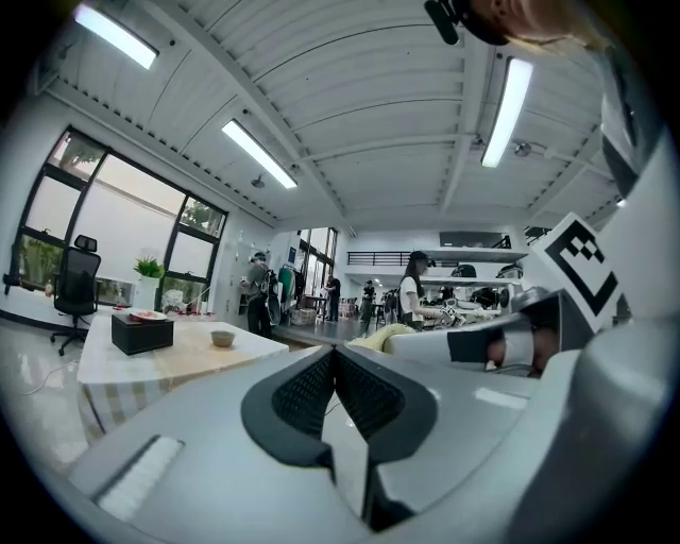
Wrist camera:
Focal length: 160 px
Range to the spot at pixel x=199, y=279 (centimeters)? Reply in plain English.
Answer:
Its depth is about 250 cm.
Please determine how far apart the spot at pixel x=197, y=298 and the spot at pixel x=402, y=175 are. Measure in centimeters. Reply in plain English.
Answer:
Around 405 cm.
Of the spot at pixel x=402, y=175 and the spot at pixel x=318, y=129, which is a longer way from the camera? Reply in plain English.
Answer:
The more distant is the spot at pixel x=402, y=175.
Distance from the spot at pixel x=260, y=232 to the spot at pixel x=430, y=236 (centimeters)? Reply in plain English.
Answer:
593 cm or so.
